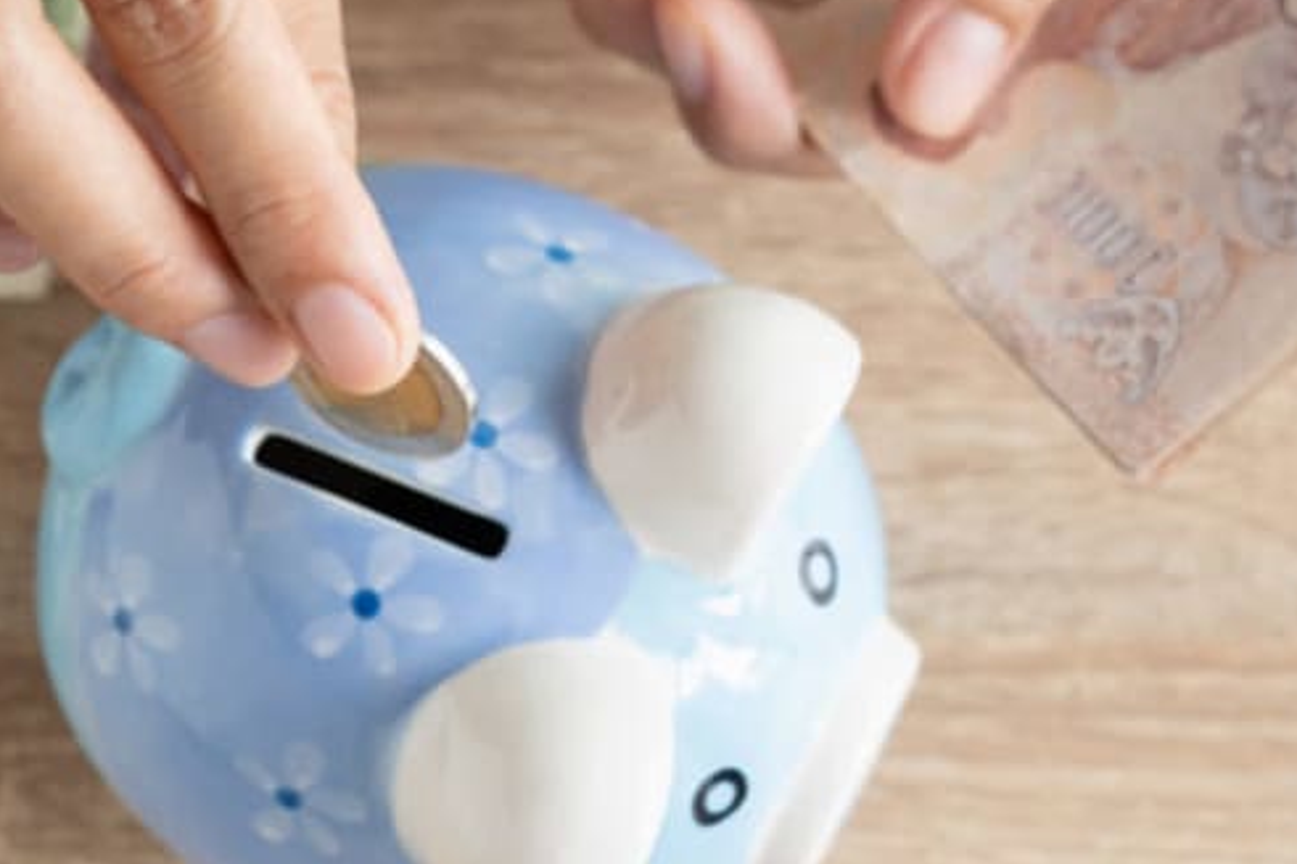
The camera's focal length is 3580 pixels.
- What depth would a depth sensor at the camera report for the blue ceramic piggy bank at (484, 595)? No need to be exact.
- 0.40m.
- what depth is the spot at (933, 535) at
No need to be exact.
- Around 0.49m.
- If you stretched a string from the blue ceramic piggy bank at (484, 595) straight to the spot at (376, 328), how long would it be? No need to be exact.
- Roughly 0.04m.
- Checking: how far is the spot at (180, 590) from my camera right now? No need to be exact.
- Approximately 0.41m.
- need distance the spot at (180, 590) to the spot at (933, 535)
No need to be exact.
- My estimate is 0.12m.
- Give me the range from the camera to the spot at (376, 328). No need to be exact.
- 0.38m.
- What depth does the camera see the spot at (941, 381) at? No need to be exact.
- 0.49m from the camera.
